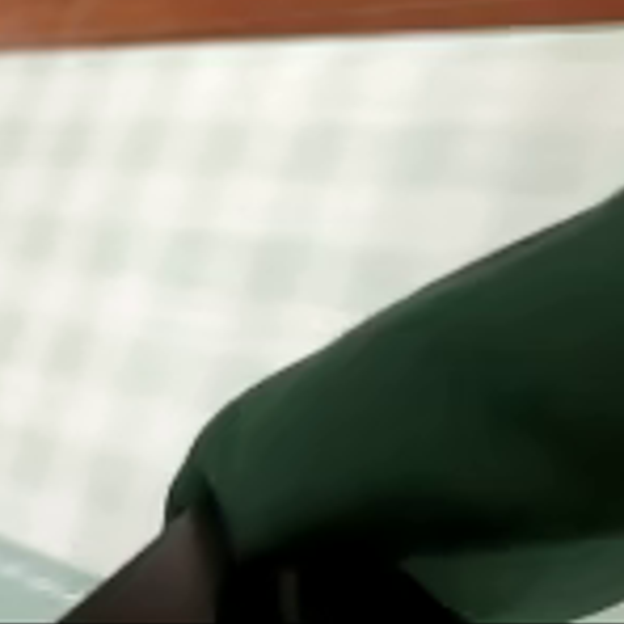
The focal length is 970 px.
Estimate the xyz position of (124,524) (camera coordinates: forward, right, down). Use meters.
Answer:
(0.624, -0.123, 0.140)

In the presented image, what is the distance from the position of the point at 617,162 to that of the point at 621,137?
14 millimetres

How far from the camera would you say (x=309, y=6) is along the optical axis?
0.664 meters

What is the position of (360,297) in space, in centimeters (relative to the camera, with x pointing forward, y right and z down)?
(57.7, 2.9, -0.9)

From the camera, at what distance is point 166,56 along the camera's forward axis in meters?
0.727

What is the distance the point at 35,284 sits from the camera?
736mm

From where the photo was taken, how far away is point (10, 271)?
29.80 inches

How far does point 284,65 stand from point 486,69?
5.91 inches

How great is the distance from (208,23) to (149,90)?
67mm

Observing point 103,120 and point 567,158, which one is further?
point 103,120

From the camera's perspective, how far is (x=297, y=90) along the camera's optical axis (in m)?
0.649

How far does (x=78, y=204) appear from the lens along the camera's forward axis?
28.93 inches

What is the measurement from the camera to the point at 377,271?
57.6 cm

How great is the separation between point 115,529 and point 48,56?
0.413 metres

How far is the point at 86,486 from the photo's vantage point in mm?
651

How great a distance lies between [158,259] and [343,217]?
14.9cm

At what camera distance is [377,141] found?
0.602 meters

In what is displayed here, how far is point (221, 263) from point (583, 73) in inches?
9.89

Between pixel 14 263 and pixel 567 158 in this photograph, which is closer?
pixel 567 158

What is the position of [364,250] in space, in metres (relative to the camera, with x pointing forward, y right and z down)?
(0.585, 0.031, -0.037)
